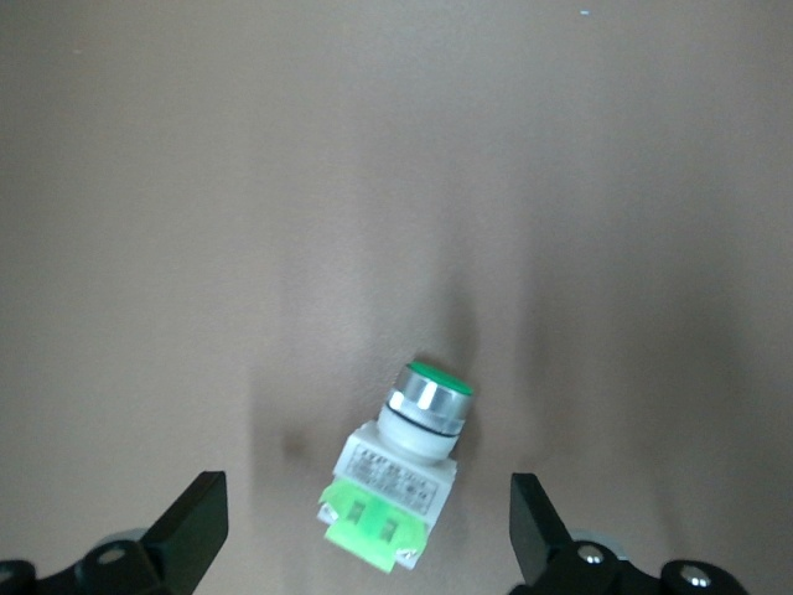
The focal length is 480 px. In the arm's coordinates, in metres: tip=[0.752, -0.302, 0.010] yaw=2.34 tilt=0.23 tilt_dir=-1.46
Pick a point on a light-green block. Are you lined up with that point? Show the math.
Light-green block: pixel (377, 523)
Spot straight below the gripper: (370, 484)
Offset right in the picture ~ 0.004 m
Offset up in the picture ~ -0.008 m
Picture right, in the arm's axes = (cos(yaw), sin(yaw)) = (cos(2.34), sin(2.34)) = (-0.696, 0.718)
Picture up, in the arm's axes = (-sin(yaw), cos(yaw)) = (-0.718, -0.696)
Move = offset right * picture right + offset up * picture up = 0.004 * (-0.696, 0.718) + (-0.008) * (-0.718, -0.696) = (0.003, 0.008) m
Target = tip + move = (0.752, -0.302) + (0.003, 0.008) = (0.755, -0.294) m
Length of the move = sqrt(0.003**2 + 0.008**2) = 0.009 m
Lined up (within 0.02 m)? 0.009 < 0.02, so yes
